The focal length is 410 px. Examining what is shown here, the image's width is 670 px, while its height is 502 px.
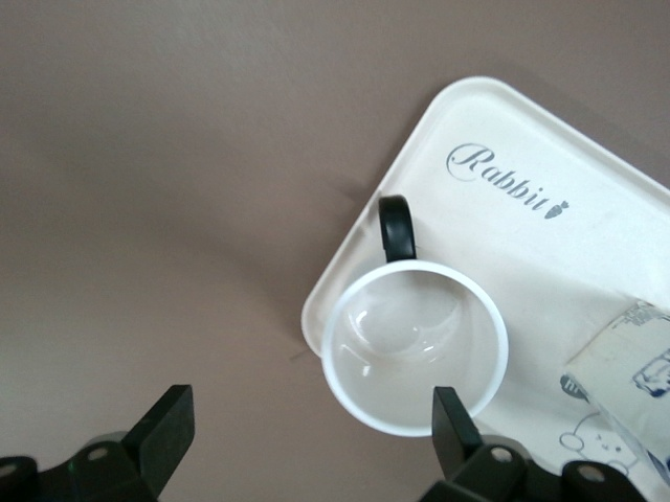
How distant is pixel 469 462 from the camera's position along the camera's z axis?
0.102 meters

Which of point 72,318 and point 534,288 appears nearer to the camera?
point 534,288

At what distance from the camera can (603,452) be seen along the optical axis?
30.1 centimetres

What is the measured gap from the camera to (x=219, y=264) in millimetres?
301

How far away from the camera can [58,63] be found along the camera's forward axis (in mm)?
284

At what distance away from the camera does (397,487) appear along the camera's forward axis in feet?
1.055

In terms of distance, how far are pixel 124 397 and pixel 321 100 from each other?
27.8cm

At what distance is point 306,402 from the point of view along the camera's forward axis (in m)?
0.315

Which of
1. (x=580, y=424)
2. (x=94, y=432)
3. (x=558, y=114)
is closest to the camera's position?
(x=558, y=114)

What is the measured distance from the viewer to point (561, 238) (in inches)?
10.90

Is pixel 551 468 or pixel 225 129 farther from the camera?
pixel 551 468

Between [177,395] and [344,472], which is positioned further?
[344,472]

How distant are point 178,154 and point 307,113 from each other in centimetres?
9.7

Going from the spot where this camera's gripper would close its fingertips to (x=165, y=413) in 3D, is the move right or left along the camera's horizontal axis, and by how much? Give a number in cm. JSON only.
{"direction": "left", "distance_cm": 4.4}

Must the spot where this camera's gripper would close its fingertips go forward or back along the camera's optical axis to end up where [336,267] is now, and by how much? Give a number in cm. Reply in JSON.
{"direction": "forward", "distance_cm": 12.3}

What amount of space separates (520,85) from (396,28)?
0.295ft

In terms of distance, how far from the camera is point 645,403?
215 mm

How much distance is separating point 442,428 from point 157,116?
0.271m

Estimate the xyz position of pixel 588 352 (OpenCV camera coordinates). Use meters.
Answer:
(0.173, 0.067, 0.278)

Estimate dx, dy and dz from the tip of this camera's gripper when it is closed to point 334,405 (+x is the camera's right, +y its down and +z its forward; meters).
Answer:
(0.007, 0.054, 0.150)

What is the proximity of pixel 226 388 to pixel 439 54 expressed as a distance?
0.943 feet

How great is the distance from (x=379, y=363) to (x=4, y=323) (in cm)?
29.9

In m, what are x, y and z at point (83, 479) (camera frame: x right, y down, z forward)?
(-0.060, 0.053, 0.095)

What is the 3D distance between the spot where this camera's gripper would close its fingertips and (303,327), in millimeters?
128

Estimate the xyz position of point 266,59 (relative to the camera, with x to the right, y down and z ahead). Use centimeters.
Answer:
(-4.9, -13.3, 27.4)

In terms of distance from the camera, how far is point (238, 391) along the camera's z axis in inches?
12.50

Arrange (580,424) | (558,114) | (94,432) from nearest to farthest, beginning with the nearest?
(558,114) < (580,424) < (94,432)
